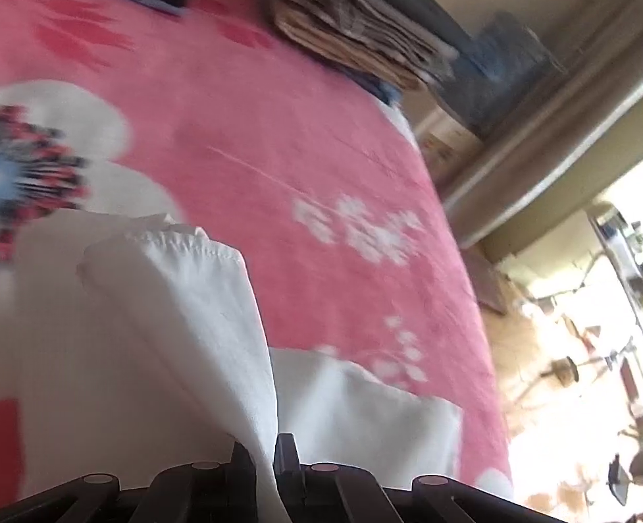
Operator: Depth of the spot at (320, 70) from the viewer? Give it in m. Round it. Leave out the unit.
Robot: 0.60
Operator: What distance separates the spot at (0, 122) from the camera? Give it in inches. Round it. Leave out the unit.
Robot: 10
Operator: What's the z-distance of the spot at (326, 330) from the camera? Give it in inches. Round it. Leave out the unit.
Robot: 13
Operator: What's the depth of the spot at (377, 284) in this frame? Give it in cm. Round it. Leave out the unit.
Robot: 39
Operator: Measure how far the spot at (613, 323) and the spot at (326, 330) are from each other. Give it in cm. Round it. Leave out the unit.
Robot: 239
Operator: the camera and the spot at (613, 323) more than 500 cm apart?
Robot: No.
